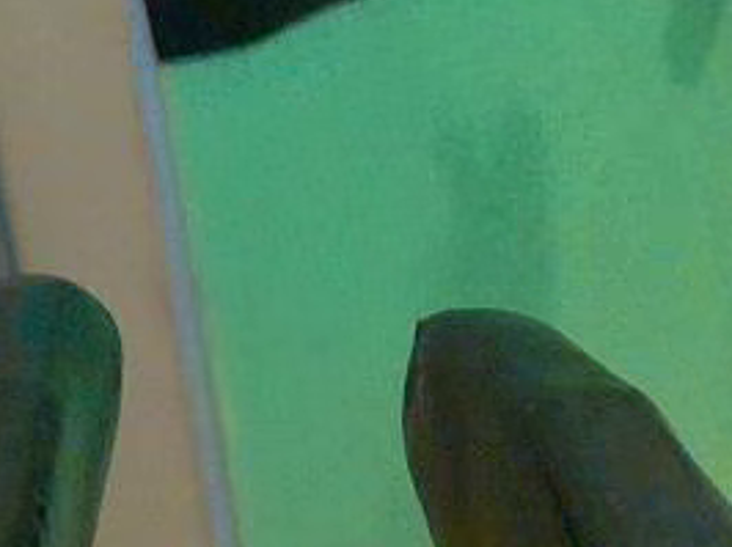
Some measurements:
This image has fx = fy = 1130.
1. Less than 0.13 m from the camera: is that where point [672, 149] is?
No
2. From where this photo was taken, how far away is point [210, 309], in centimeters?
Roughly 22.2 cm
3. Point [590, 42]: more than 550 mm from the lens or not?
No
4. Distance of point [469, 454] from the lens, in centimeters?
Roughly 8.6 cm
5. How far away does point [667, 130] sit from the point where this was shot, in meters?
Roughly 0.252 m
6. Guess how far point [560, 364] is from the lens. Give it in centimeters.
Roughly 8.5 cm
